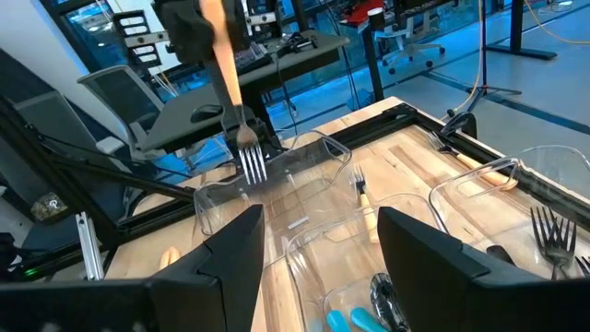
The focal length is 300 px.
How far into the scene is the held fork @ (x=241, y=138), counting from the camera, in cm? 56.1 centimetres
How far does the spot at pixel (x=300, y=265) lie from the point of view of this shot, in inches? 17.9 inches
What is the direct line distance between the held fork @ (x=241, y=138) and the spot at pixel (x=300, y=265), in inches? 10.0 inches
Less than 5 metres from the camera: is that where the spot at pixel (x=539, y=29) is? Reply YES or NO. YES
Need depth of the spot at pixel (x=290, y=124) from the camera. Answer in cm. 307.0 centimetres
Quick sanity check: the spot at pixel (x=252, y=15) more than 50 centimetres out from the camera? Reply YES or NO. NO
